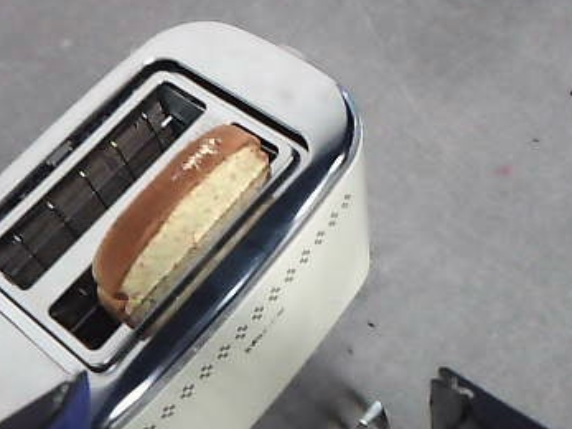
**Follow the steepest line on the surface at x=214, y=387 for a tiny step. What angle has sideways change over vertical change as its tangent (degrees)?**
0

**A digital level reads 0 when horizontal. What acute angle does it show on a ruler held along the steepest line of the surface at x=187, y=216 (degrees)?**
86

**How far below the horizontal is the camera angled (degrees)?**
58

